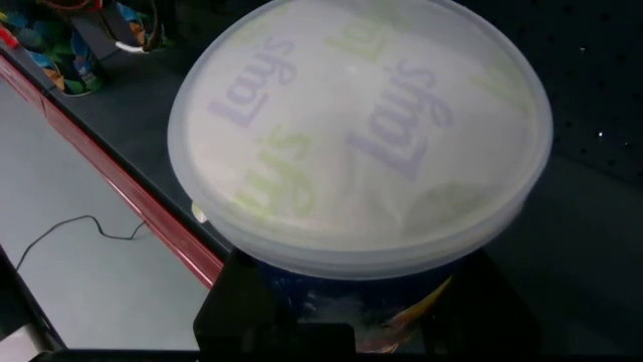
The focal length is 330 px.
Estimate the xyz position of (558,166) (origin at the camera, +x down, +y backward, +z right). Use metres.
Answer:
(-0.015, -0.327, 0.240)

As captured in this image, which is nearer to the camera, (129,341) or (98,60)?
(98,60)

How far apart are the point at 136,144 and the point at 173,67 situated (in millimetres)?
151

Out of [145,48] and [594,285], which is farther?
[145,48]

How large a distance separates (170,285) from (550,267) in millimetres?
1256

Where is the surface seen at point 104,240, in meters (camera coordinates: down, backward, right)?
(0.250, -1.381, -0.897)

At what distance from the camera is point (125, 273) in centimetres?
128.8

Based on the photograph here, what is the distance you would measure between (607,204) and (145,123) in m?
0.51

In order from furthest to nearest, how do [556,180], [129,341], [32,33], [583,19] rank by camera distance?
[129,341] → [32,33] → [556,180] → [583,19]

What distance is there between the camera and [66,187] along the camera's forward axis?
156.7 centimetres

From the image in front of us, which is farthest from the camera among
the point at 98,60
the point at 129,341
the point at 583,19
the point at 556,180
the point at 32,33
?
the point at 129,341

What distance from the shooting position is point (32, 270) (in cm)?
135.3

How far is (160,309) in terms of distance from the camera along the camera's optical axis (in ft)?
3.90

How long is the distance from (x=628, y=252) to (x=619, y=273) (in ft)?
0.08

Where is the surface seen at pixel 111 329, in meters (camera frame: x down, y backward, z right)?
(0.533, -1.184, -0.748)

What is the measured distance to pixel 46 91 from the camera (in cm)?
48.4

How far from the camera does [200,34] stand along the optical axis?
19.99 inches

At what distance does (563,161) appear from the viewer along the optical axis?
1.086 ft

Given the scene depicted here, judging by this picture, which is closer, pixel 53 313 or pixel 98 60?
pixel 98 60

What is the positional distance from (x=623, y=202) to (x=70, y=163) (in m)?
2.04

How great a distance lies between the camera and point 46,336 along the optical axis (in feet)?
1.49

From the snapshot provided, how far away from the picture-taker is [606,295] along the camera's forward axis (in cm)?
25.4

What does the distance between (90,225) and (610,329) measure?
1.70m
